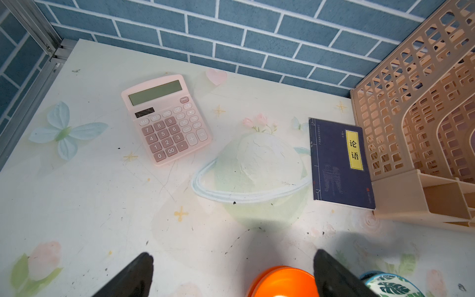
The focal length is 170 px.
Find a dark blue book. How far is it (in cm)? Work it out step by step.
Location: (339, 162)
Endpoints: (339, 122), (344, 204)
Span in the image = √((344 − 339)² + (204 − 122)²) = 82 px
Actual span ≈ 18.3 cm
Depth = focal length × actual span / span in the image = 170 × 18.3 / 82 = 37.9 cm
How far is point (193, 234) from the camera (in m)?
0.276
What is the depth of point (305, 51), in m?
0.373
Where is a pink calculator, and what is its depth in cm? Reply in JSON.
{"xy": [167, 118], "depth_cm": 31.2}
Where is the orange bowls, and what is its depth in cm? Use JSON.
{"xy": [282, 282], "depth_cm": 24.3}
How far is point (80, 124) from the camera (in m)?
0.303
